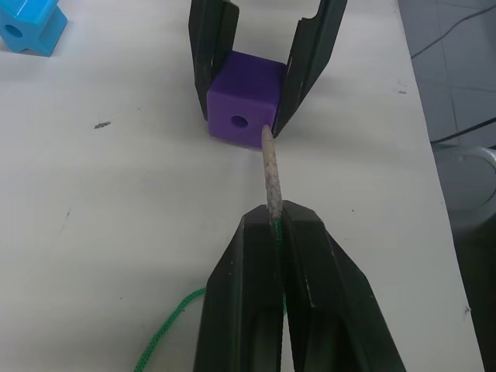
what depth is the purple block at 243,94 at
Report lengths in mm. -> 126mm
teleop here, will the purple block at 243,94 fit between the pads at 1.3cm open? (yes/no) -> no
